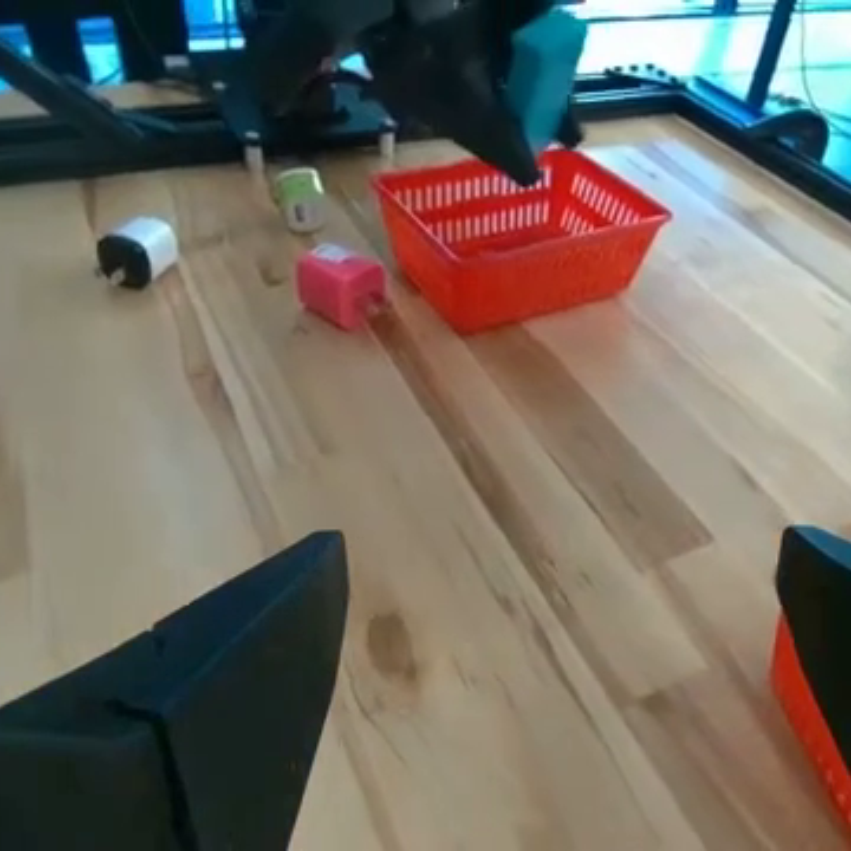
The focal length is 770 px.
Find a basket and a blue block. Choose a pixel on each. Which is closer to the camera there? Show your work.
Basket: pixel (516, 251), depth ~ 42.2 cm
Blue block: pixel (551, 39), depth ~ 30.7 cm
Depths: 30.7 < 42.2
Answer: blue block
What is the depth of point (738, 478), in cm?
38.0
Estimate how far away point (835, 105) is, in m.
3.431
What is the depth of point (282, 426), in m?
0.375
